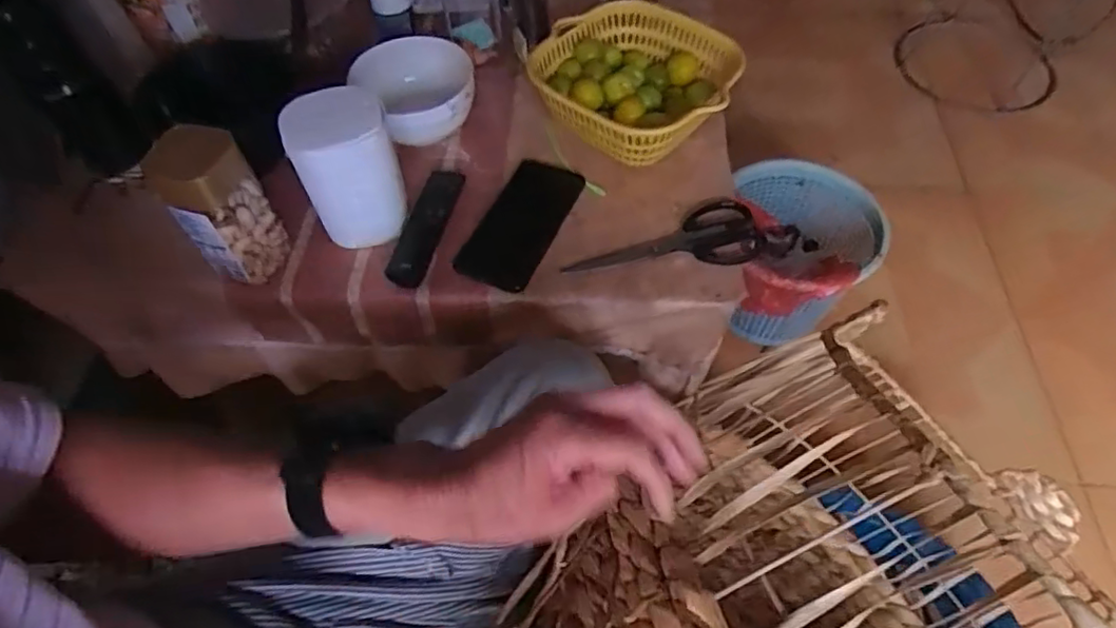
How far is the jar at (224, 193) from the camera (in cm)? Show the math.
Edge pixels: (169, 129), (281, 271)
Physical span across the view ≈ 16.2 cm
Span in pixels = √((281 − 169)² + (271 − 129)²) = 181 px
Focal length ≈ 650 px
Depth = focal length × physical span ÷ span in pixels = 650 × 16.2 ÷ 181 = 58.2 cm
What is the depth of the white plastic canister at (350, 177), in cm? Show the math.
Edge pixels: (321, 89), (369, 247)
Physical span across the view ≈ 15.7 cm
Span in pixels = √((369 − 321)² + (247 − 89)²) = 165 px
Depth = focal length × physical span ÷ span in pixels = 650 × 15.7 ÷ 165 = 61.8 cm
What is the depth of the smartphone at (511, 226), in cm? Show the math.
Edge pixels: (554, 164), (482, 283)
Physical span across the view ≈ 14.1 cm
Span in pixels = √((554 − 482)² + (283 − 164)²) = 139 px
Depth = focal length × physical span ÷ span in pixels = 650 × 14.1 ÷ 139 = 65.9 cm
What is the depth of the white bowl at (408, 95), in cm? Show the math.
Edge pixels: (346, 82), (475, 82)
Physical span across the view ≈ 14.5 cm
Span in pixels = 475 − 346 = 129 px
Depth = focal length × physical span ÷ span in pixels = 650 × 14.5 ÷ 129 = 73.1 cm
